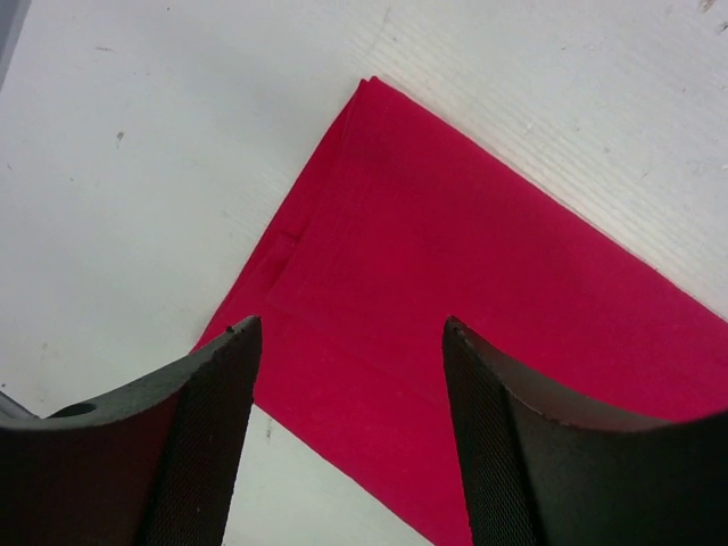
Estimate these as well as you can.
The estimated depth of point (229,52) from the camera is 24.5 centimetres.
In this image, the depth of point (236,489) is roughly 32.1 centimetres.
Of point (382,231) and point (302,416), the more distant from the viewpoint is point (302,416).
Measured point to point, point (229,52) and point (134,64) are 5.9 centimetres apart.
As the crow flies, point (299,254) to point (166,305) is 10.2 centimetres.
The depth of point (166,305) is 29.1 centimetres.
